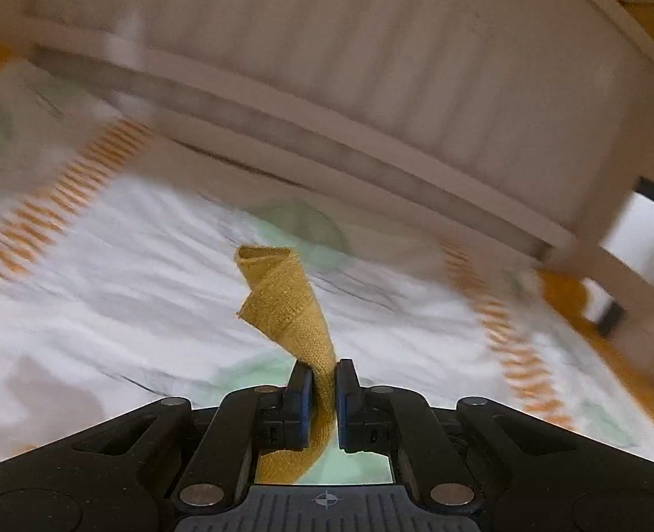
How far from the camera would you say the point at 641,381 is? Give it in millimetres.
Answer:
804
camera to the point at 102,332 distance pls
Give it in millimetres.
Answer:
386
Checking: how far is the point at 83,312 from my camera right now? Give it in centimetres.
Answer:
39.3
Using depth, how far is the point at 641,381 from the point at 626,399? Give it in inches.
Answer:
7.4
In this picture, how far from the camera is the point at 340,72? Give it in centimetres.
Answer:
96.9
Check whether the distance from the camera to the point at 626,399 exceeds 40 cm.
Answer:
Yes
